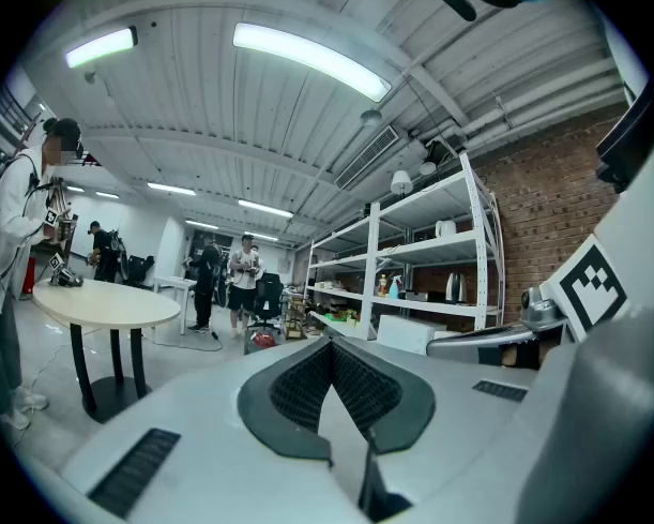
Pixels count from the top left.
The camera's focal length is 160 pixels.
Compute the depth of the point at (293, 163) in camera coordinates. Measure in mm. About 2158 millimetres
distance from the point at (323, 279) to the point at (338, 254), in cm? About 83.8 centimetres
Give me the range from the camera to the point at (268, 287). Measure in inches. About 108.2 inches
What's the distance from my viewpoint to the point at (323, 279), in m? About 3.988 metres
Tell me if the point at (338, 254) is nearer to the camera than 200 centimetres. No
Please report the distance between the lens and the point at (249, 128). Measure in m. About 1.635 metres
